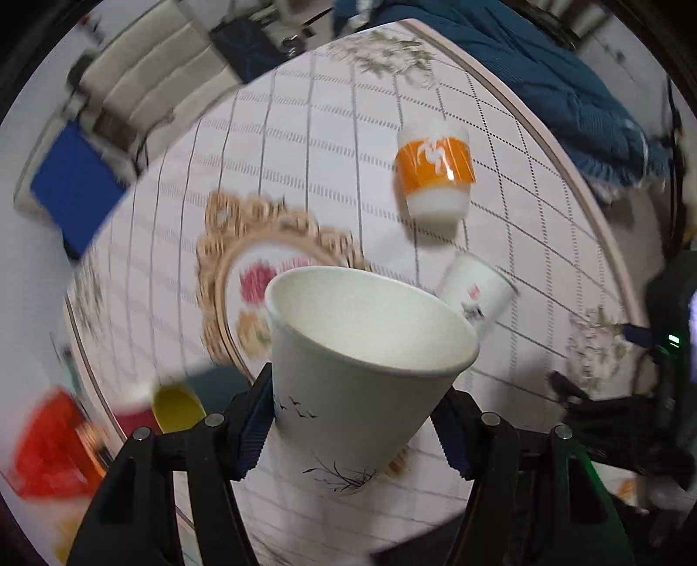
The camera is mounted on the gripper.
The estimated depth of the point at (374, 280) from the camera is 0.119 meters.
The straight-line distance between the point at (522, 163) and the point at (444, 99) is 0.134 meters.
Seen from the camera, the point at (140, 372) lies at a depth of 0.294 meters.
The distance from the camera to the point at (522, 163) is 0.264 meters.
